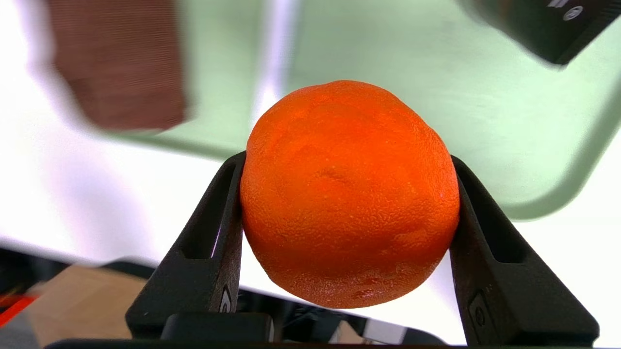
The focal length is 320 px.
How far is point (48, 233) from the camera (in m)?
0.34
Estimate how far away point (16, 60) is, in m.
0.25
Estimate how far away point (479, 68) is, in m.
0.19
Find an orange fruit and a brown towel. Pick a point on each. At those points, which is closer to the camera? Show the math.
Orange fruit: at (350, 190), depth ≈ 8.2 cm
Brown towel: at (117, 61), depth ≈ 17.7 cm
Compare the depths: 8.2 < 17.7
Closer to the camera: orange fruit
